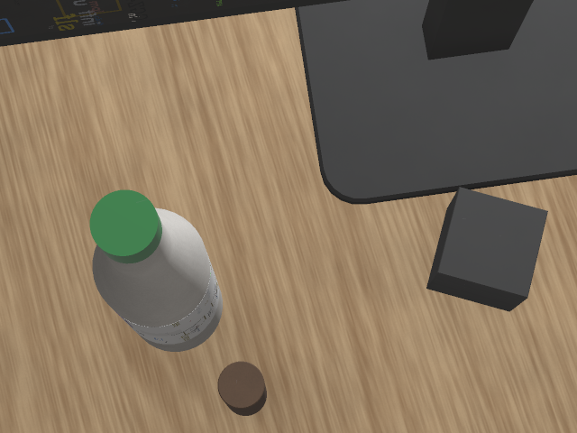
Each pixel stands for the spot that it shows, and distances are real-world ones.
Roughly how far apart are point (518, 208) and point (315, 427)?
18.5 cm

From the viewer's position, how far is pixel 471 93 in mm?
730

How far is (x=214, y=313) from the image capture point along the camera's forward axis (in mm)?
661

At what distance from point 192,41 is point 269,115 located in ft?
0.25

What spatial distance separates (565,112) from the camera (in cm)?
72.7

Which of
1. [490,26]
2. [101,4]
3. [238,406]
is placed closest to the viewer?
[101,4]

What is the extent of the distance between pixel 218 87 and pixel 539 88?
8.45 inches

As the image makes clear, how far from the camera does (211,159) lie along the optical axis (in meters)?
0.73

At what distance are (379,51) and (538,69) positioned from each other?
107mm

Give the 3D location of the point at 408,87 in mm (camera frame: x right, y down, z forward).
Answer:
(80, -86, 731)

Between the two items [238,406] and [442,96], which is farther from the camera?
[442,96]

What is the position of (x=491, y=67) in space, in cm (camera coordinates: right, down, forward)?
(13.6, -10.0, 73.5)

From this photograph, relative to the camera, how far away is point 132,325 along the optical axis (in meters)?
0.61

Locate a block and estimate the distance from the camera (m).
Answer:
[487,250], 0.659 m

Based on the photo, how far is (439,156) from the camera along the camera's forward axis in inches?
28.35

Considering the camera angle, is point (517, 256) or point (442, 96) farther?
point (442, 96)

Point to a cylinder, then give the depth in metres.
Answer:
(242, 388), 0.625 metres

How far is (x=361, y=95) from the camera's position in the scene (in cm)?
73.0

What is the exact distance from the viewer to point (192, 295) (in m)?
0.56
